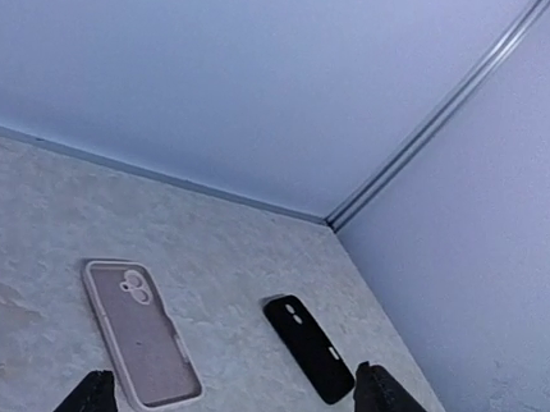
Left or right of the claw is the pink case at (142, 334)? left
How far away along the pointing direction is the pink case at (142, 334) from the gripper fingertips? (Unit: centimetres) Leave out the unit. 21.6
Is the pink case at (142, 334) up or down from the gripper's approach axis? down
